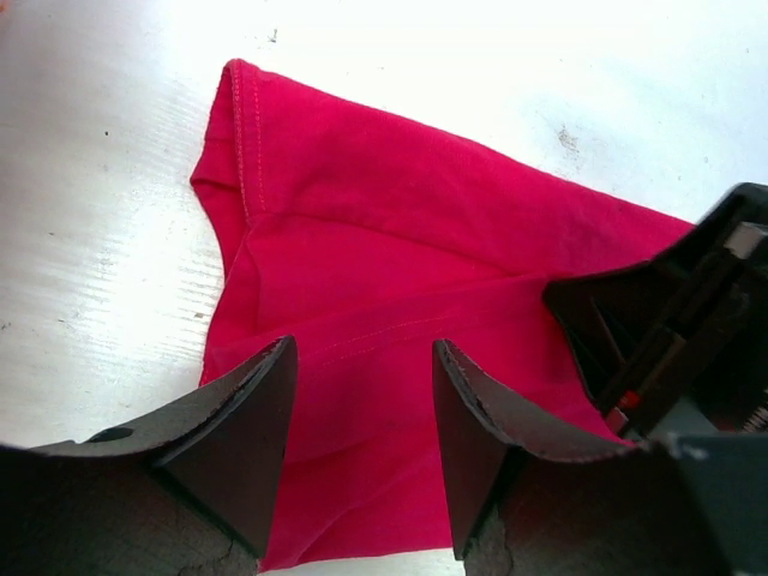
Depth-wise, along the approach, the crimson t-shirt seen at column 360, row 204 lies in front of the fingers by 3.7 inches.
